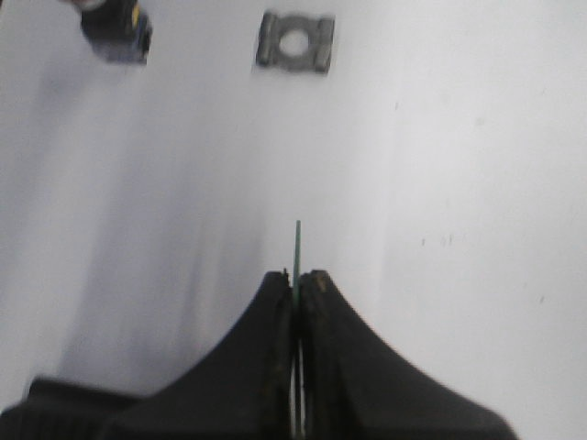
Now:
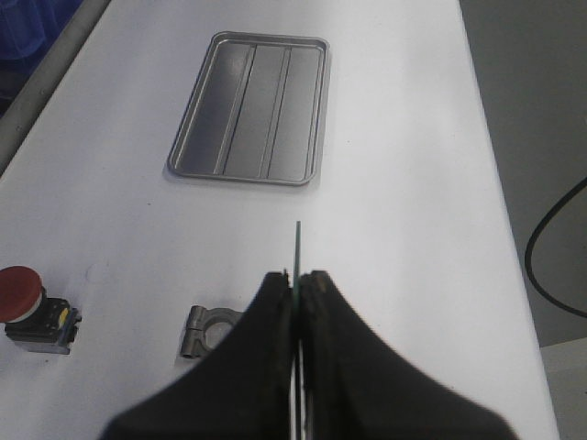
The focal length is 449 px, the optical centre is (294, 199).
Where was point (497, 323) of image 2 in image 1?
out of view
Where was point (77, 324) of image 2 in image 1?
[149, 36]
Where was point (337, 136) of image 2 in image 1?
out of view
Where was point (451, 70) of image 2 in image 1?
out of view
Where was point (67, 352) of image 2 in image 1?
[144, 61]
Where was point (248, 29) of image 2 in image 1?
out of view
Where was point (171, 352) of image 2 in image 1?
[246, 61]
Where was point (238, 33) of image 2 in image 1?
out of view
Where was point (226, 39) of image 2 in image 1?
out of view
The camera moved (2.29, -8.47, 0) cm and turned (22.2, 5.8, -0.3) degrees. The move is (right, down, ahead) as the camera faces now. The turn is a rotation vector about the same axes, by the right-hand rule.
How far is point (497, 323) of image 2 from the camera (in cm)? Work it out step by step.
In image 1: out of view, so can't triangulate
Depth ~ 35.5 cm
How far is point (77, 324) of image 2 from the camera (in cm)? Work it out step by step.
In image 1: (149, 36)
Lens distortion: small
Corrected for the turn = (149, 36) rotated by (-22.2, -5.8, 0.3) degrees = (108, 213)
Parallax in y = 213 - 324 = -111 px
Pixels from centre = 213 - 199 = 14 px
Depth = (focal length * move down - pixels from centre * move ahead) / parallax = (449 * (-8.47) - 14 * 0) / (-111) = (-3803.03 - 0) / (-111) = -3803.03 / (-111) = 34.3 cm
